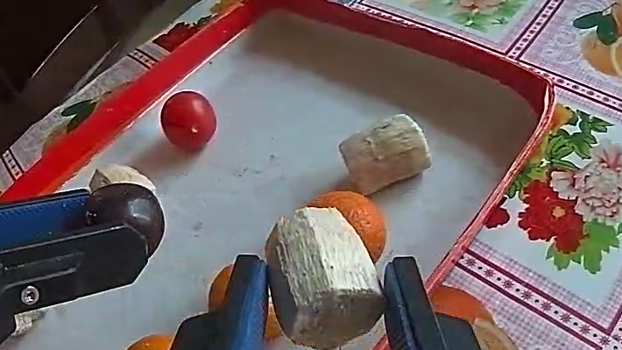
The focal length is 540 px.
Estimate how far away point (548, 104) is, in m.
0.226
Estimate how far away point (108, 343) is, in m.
0.218
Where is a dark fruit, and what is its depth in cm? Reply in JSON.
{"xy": [120, 203], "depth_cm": 15.2}
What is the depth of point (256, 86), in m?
0.319
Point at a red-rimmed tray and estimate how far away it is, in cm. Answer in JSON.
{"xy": [295, 73], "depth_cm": 31.8}
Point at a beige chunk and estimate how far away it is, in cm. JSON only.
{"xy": [324, 282], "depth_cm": 11.0}
